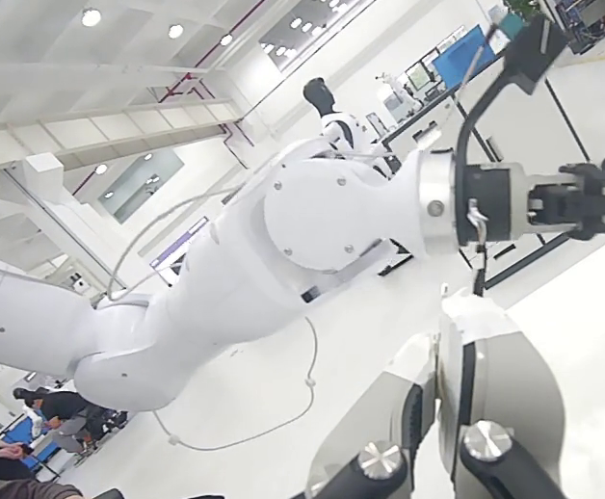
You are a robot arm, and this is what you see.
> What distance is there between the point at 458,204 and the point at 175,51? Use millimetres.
7640 millimetres
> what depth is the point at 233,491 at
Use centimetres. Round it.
252 centimetres
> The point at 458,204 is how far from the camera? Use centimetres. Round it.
30 centimetres
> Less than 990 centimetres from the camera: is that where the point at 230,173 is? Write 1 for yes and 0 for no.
1
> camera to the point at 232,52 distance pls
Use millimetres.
7152 millimetres
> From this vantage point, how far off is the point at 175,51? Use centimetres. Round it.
724 centimetres
